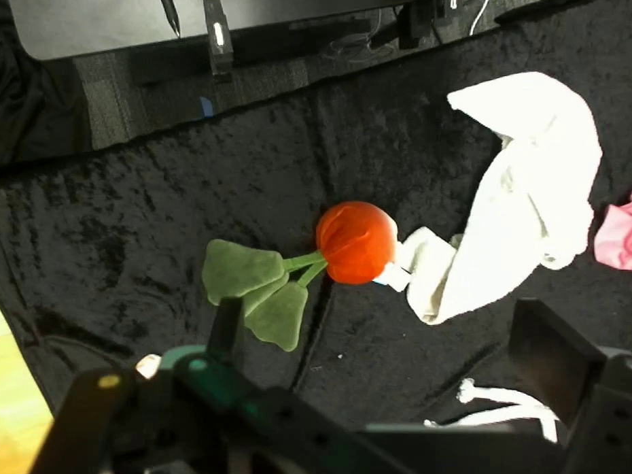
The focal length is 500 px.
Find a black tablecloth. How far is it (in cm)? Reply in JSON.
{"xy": [121, 223], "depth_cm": 50.5}
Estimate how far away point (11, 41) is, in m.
1.320
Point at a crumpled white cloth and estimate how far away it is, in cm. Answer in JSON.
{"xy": [528, 203], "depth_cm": 48.5}
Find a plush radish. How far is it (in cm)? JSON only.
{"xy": [357, 242], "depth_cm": 46.8}
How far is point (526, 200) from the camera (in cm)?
48.4
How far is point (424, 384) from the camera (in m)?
0.577
